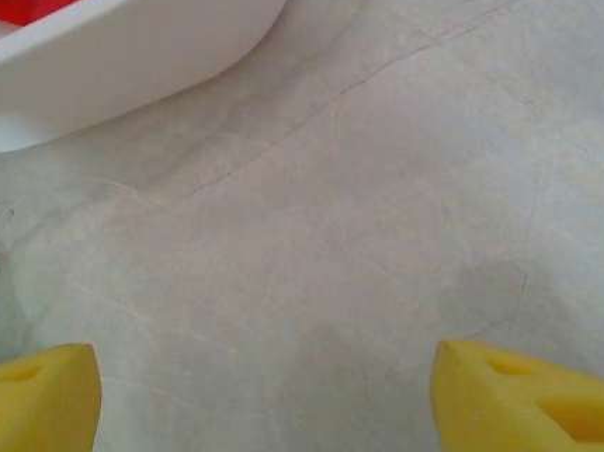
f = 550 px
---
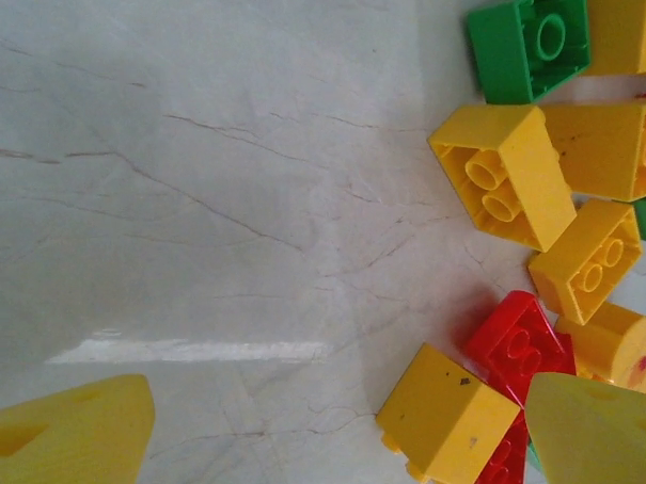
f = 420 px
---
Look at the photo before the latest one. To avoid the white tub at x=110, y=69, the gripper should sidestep right.
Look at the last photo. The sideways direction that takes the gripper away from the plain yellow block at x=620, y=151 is left.
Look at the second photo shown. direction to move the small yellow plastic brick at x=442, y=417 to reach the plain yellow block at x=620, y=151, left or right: right
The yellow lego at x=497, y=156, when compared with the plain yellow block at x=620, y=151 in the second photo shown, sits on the left.
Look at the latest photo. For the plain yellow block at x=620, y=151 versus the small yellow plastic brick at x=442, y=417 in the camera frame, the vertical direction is up.
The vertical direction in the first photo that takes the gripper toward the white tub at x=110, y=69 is up.
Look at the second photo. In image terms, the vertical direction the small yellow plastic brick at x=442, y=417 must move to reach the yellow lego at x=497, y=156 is up.
